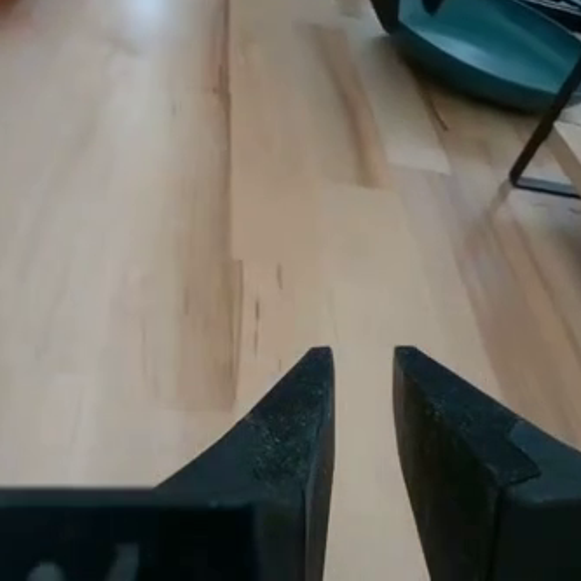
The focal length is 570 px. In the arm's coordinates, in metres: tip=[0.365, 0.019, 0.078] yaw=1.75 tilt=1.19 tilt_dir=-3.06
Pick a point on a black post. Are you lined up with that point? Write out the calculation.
Black post: pixel (566, 100)
Spot straight below the gripper: (273, 547)
Gap right in the picture ≈ 0.138 m
Gap up in the picture ≈ 0.230 m
Picture right, in the arm's axes = (cos(yaw), sin(yaw)) = (cos(1.75), sin(1.75)) = (-0.178, 0.984)
Picture up, in the arm's axes = (-sin(yaw), cos(yaw)) = (-0.984, -0.178)
Move = gap right × picture right + gap up × picture up = 0.138 × (-0.178, 0.984) + 0.230 × (-0.984, -0.178) = (-0.251, 0.095) m
Target = tip + move = (0.365, 0.019) + (-0.251, 0.095) = (0.114, 0.114) m
Distance to move = √((-0.251)² + 0.095²) = 0.268 m
Lined up (within 0.02 m)? 0.268 ≥ 0.02, so no
